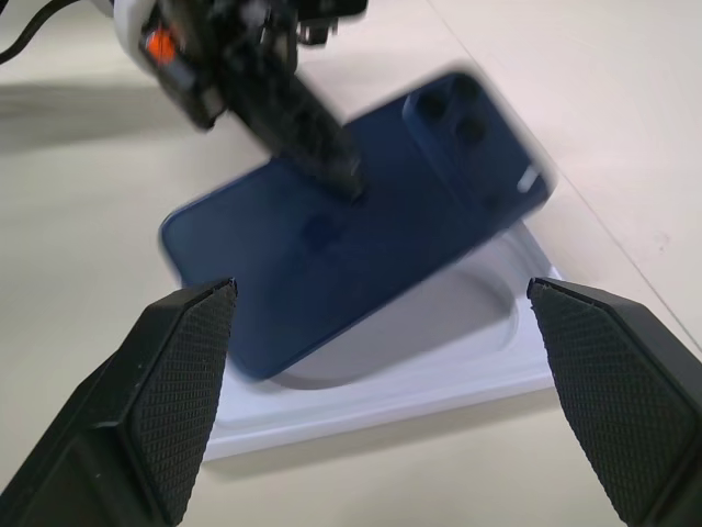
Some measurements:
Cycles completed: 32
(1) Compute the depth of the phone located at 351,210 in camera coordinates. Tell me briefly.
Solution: Maybe 0.172 meters.
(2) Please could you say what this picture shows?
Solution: It shows a robotic gripper holding a dark blue phone over a white tray on a light-coloured surface, with another gripper's fingers in the foreground.
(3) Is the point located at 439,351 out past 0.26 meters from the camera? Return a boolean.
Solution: false
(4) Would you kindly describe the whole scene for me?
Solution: A dark blue phone with a camera bump is held at a tilt by a black gripper at the top, above a white tray on a pale surface. Two dark, textured gripper fingers reach in from the lower left and lower right. The phone and the upper gripper look somewhat blurred.
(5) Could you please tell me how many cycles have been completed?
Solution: 32 cycles have been completed.
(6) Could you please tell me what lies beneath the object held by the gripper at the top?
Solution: A white tray with a rounded recess is beneath it.
